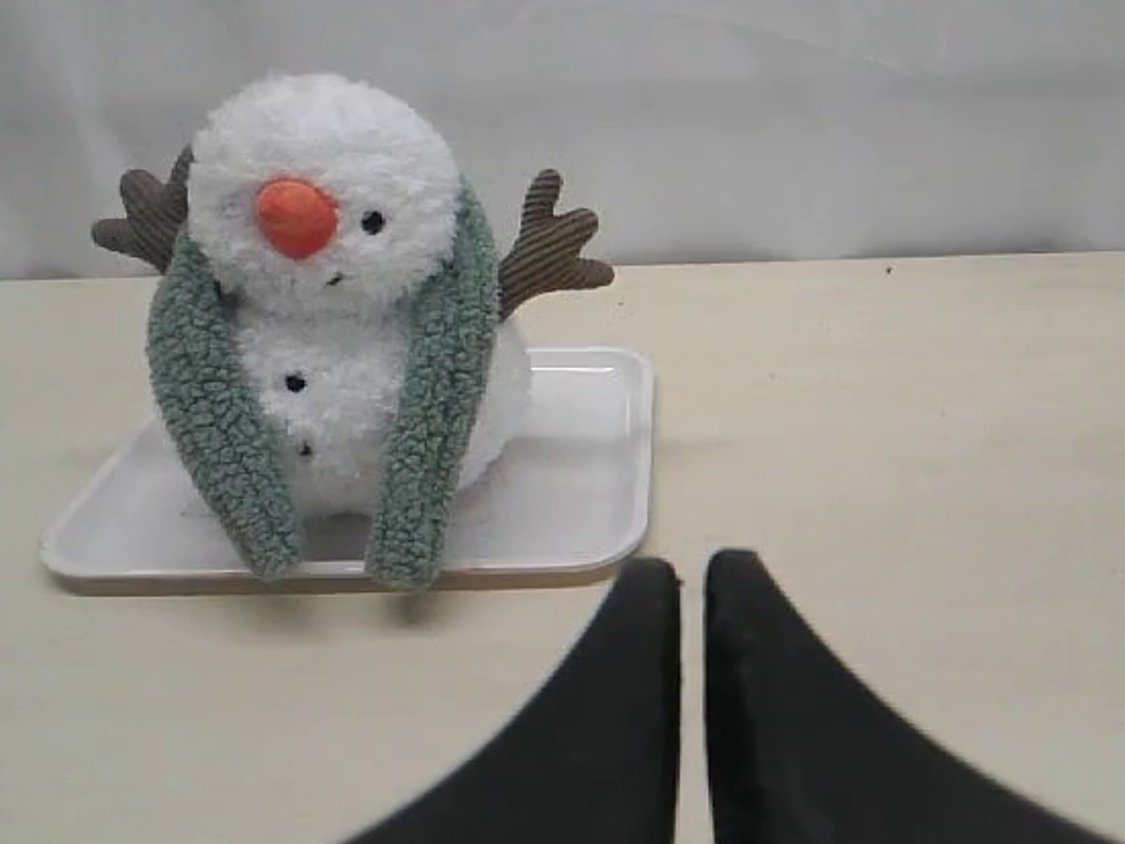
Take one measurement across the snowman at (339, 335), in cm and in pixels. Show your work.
True size ~ 19.2 cm
Opposite edges: (126, 210), (512, 436)
Size in pixels = sqrt((512 - 126)**2 + (436 - 210)**2) = 447 px
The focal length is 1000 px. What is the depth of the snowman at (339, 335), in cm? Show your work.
Distance = focal length * true size / size in pixels = 1000 * 19.2 / 447 = 43.0 cm
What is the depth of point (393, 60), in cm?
64.3
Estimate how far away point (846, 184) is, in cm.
68.5
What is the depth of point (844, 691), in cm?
8.3
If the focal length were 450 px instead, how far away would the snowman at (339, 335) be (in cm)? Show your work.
Distance = focal length * true size / size in pixels = 450 * 19.2 / 447 = 19.3 cm
